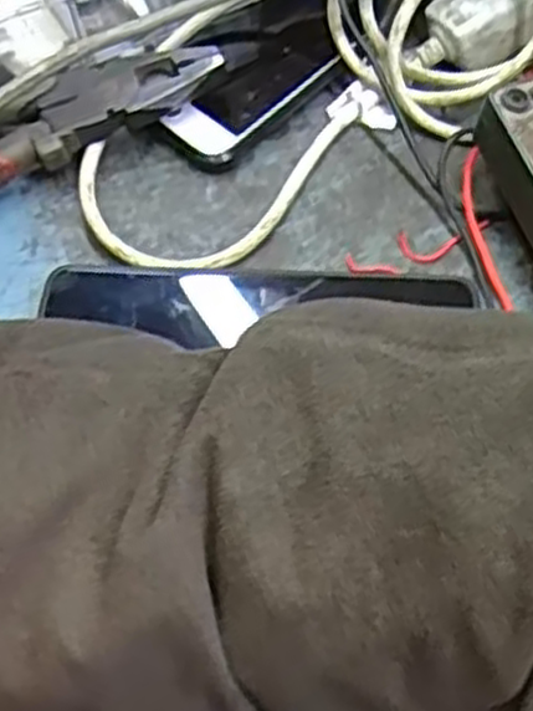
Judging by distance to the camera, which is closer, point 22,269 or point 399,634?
point 399,634

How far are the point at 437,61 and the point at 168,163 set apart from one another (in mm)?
134

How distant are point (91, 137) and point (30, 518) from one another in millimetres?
206

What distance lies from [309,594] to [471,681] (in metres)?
0.04

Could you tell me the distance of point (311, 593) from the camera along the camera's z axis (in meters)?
0.21

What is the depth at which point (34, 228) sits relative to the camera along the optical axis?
386 millimetres

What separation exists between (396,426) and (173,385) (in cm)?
6.0

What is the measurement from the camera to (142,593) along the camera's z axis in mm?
215

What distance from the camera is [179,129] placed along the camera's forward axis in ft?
1.34

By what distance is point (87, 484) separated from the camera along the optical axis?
0.748 feet

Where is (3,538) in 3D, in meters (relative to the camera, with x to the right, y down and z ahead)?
(-0.060, 0.042, 0.226)

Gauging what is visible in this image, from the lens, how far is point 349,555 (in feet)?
0.66

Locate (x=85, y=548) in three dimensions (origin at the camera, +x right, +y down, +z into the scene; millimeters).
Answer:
(-42, 45, 228)

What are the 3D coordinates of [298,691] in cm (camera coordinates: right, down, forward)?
(0.8, 7.7, 22.1)

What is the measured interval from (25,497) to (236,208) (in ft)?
0.64

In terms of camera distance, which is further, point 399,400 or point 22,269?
point 22,269

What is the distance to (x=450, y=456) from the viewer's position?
194mm

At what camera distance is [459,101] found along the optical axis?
41.1 centimetres

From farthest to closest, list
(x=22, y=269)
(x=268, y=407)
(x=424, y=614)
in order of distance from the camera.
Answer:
(x=22, y=269), (x=268, y=407), (x=424, y=614)

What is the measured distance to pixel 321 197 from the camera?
1.294 feet

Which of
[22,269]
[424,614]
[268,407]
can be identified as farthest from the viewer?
[22,269]

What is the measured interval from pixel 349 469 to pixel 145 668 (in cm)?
6.9

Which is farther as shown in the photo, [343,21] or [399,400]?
[343,21]
